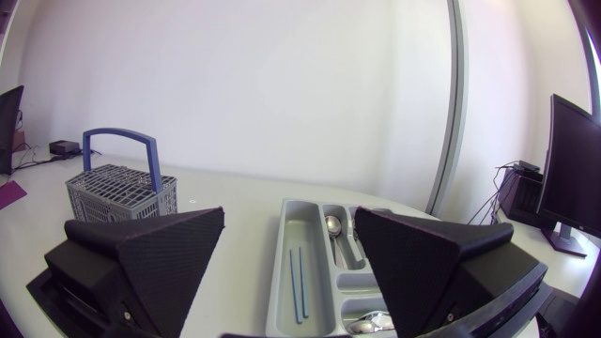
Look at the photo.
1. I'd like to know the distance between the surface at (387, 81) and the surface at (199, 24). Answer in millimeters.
787
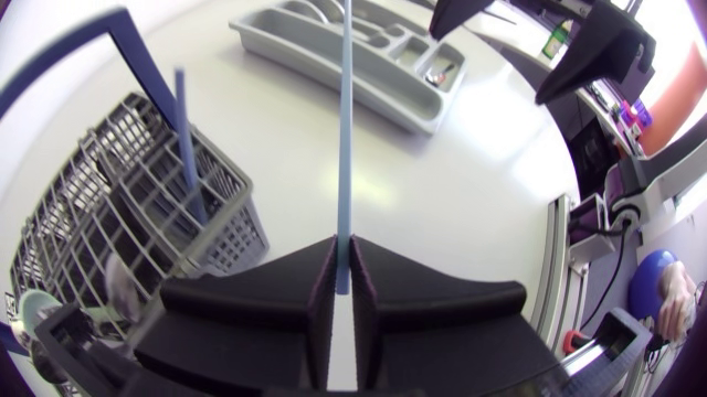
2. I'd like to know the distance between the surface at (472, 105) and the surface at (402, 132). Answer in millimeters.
174
